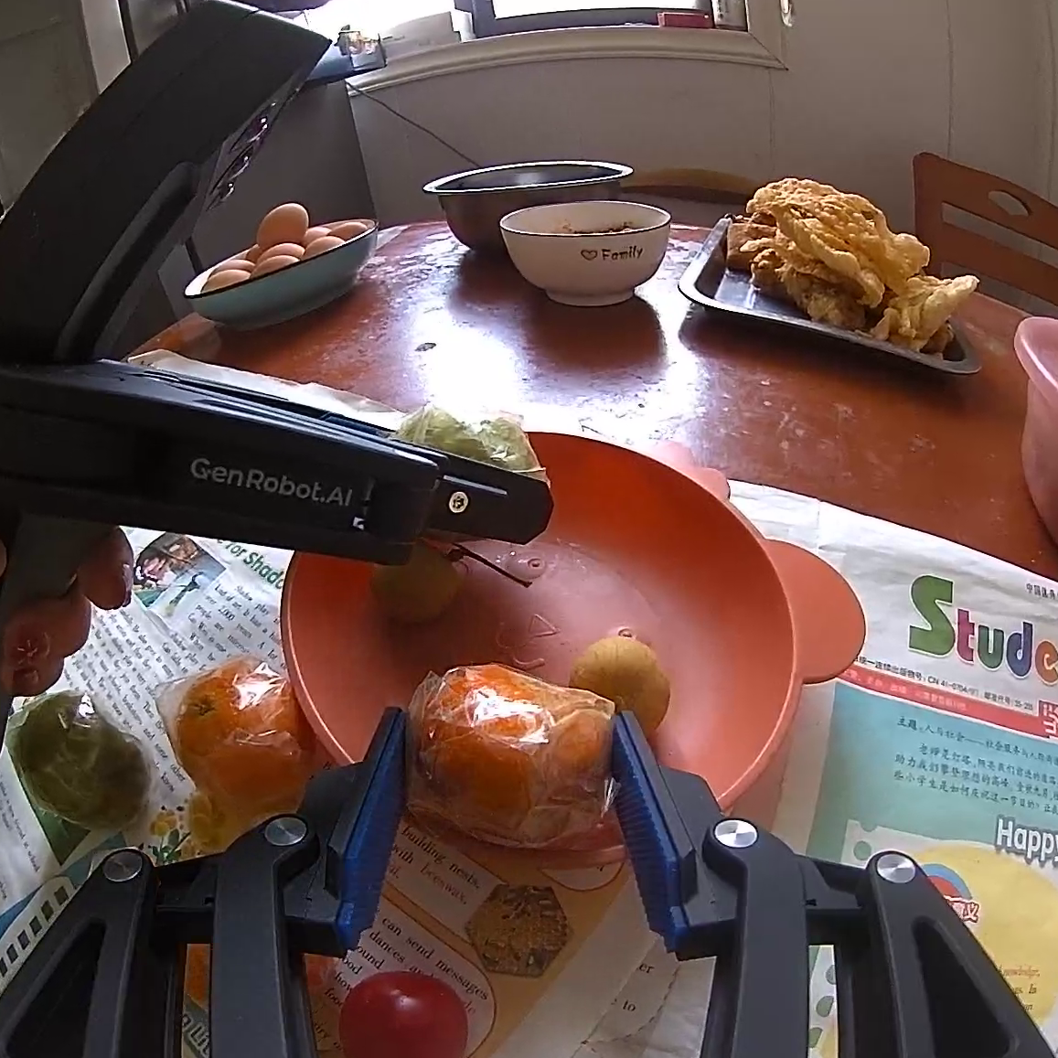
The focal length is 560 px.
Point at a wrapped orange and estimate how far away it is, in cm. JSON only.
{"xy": [509, 763], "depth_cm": 9.7}
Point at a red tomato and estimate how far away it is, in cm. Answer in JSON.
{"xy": [404, 1028], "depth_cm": 8.6}
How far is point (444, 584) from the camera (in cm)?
16.9
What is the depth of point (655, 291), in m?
0.349
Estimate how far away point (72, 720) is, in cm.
12.4
